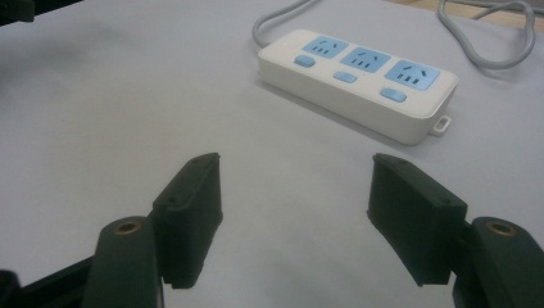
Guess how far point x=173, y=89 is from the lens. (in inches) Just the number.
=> 11.5
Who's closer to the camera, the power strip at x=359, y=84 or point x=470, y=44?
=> power strip at x=359, y=84
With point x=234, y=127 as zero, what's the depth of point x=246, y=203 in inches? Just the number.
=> -2.1
